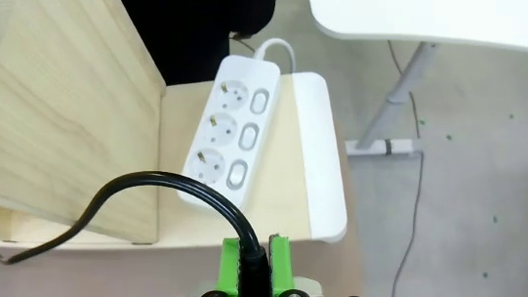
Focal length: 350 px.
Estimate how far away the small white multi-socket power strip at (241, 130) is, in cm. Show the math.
Real size ≈ 7.3 cm
Edge pixels: (202, 117), (265, 138)
Apparent size = √((265 − 202)² + (138 − 117)²) = 66 px
Depth = focal length × real size ÷ apparent size = 350 × 7.3 ÷ 66 = 38.7 cm
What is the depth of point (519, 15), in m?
0.506
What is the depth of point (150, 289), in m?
0.406
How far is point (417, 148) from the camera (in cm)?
130.7
